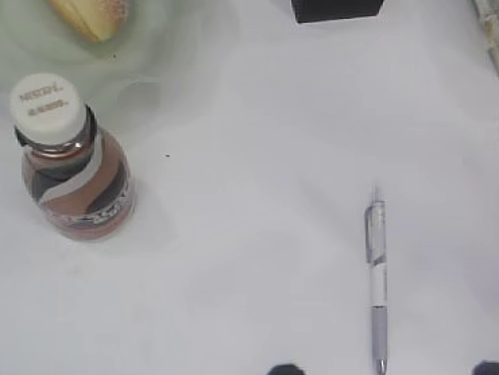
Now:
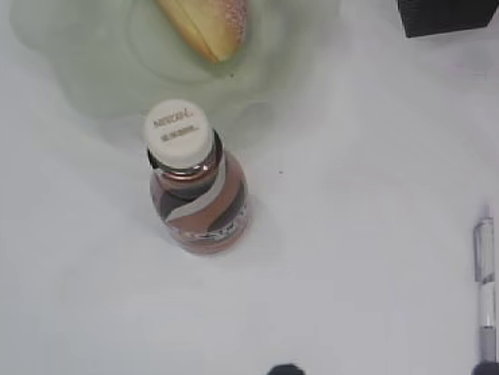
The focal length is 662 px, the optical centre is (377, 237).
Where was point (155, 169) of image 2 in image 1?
[24, 147]
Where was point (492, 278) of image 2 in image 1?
[383, 259]
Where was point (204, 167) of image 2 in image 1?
[76, 145]
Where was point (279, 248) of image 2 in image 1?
[167, 233]
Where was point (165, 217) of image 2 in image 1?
[38, 199]
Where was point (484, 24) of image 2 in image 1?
[374, 13]
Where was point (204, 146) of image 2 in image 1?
[75, 121]
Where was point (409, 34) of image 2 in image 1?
[299, 20]
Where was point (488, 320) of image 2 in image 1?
[380, 300]
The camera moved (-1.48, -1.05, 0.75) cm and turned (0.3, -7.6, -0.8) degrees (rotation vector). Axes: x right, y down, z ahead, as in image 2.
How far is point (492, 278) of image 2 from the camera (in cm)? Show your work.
In image 1: (383, 259)
Lens distortion: small
Corrected for the turn = (383, 259) rotated by (-0.3, 7.6, 0.8) degrees = (471, 263)
Parallax in x = 471 - 492 = -21 px
Pixels from centre = 471 - 377 = 94 px
Depth = (focal length * move right - pixels from centre * move ahead) / parallax = (662 * (-1.48) - 94 * 0.75) / (-21) = (-979.76 - 70.5) / (-21) = -1050.26 / (-21) = 50.0 cm
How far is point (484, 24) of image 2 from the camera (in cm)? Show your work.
In image 1: (374, 13)
Lens distortion: small
Corrected for the turn = (374, 13) rotated by (-0.3, 7.6, 0.8) degrees = (465, 16)
Parallax in x = 465 - 484 = -19 px
Pixels from centre = 465 - 377 = 88 px
Depth = (focal length * move right - pixels from centre * move ahead) / parallax = (662 * (-1.48) - 88 * 0.75) / (-19) = (-979.76 - 66) / (-19) = -1045.76 / (-19) = 55.0 cm
